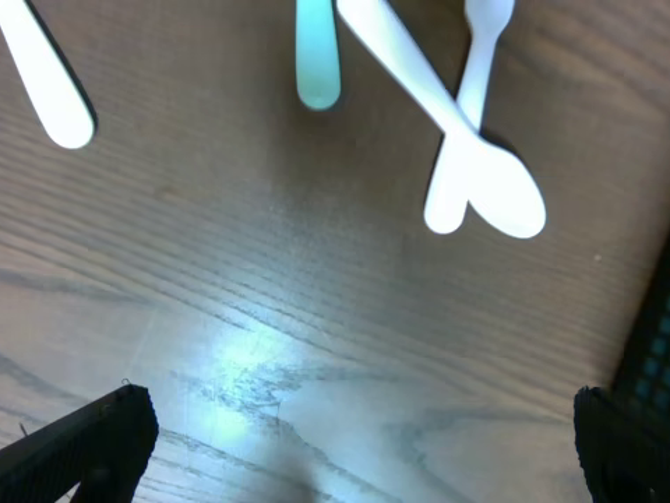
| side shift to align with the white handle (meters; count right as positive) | -0.156 |
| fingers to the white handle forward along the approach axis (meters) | 0.165 |
